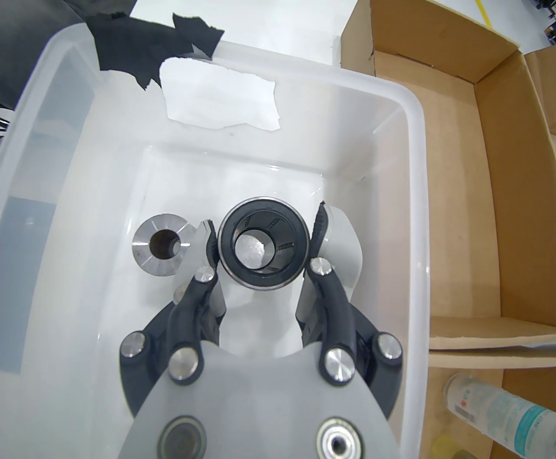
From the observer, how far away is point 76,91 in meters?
0.11

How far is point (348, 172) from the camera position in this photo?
6.70 inches

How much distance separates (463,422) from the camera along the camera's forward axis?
0.18 m

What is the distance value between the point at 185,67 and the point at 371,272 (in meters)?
0.16

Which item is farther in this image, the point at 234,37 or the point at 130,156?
the point at 234,37

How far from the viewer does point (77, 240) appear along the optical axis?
0.451 feet

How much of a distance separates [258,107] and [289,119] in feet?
0.07

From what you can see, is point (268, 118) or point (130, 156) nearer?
point (268, 118)

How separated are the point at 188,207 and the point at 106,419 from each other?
17.7 cm

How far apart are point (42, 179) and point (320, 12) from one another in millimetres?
340

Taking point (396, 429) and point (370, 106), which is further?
point (370, 106)

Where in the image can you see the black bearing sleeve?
[290, 248]

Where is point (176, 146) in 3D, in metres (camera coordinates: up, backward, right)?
(0.068, -0.186, -0.085)

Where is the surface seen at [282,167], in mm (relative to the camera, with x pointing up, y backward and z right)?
(52, -199, 10)

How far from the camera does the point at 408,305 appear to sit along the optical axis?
0.308 ft

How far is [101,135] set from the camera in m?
0.14

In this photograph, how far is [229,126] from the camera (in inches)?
6.08

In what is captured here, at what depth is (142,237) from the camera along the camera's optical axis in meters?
0.12
